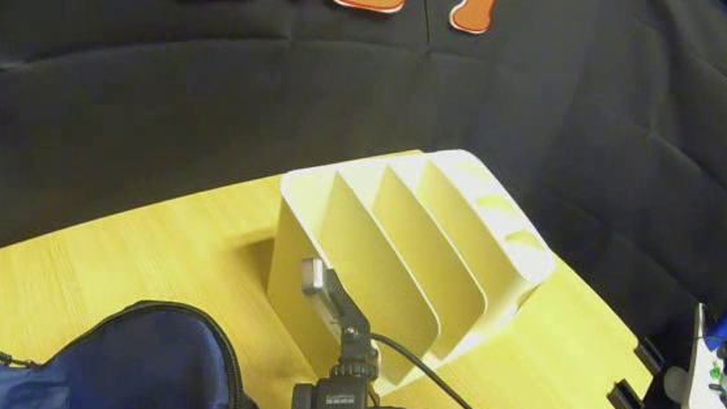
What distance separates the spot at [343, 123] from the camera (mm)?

764 mm from the camera.

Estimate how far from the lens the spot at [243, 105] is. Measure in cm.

About 59.4 cm.

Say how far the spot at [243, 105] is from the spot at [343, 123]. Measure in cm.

It's about 21.9 cm.

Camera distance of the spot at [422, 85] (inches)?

Its depth is about 32.0 in.

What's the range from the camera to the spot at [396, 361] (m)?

Roughly 0.470 m.

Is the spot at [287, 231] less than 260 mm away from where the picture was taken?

Nope

